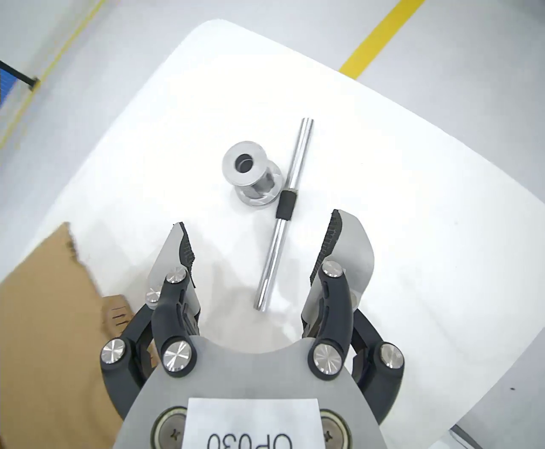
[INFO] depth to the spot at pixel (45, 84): 1.66 m.
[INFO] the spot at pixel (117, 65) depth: 1.40 m.
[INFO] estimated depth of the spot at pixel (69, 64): 1.59 m.
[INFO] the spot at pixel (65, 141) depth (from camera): 1.44 m.
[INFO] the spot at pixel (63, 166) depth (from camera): 1.41 m.
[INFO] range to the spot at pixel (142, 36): 1.38 m.
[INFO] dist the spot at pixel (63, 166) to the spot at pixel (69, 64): 1.00 m.
